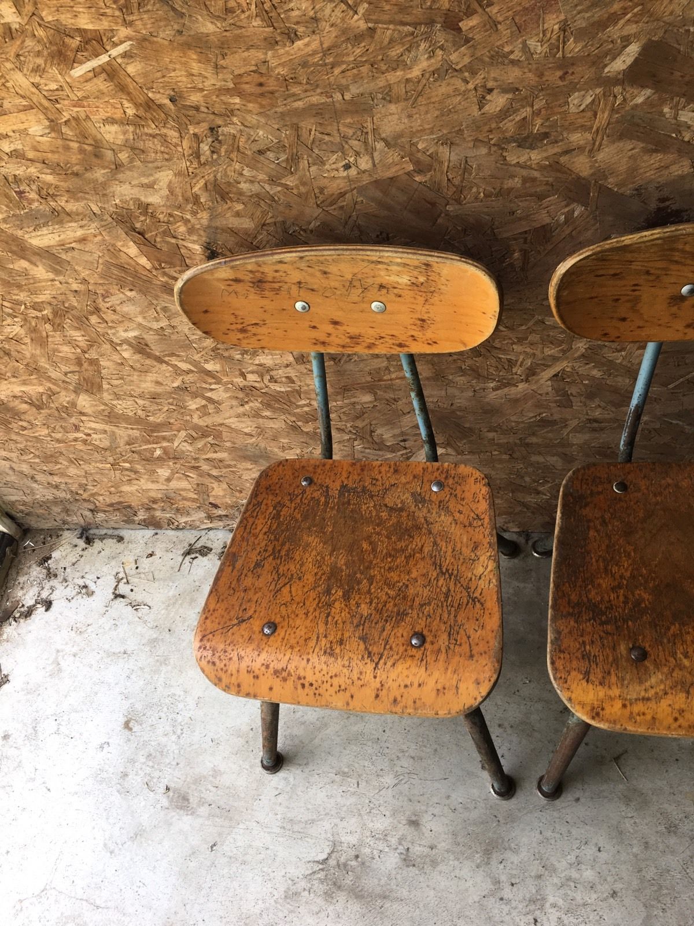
Depth reading at the wooden school chair at (354, 523)? Reply in plain English.
1145 millimetres or so.
Tell me how far it is between the oval wooden backrest at (342, 300) and the chair back support rod at (638, 400). Reply in plain English.
They're about 360 millimetres apart.
depth from camera for the rusty metal leg at (488, 754)
Reply in plain English.
It's 1194 millimetres away.
Is the surface at (339, 739) more in the foreground than the chair back support rod at (638, 400)?
No
Is the surface at (514, 243) or is the surface at (497, 458) the farther one from the camera? Reply in plain English.
That's the surface at (497, 458).
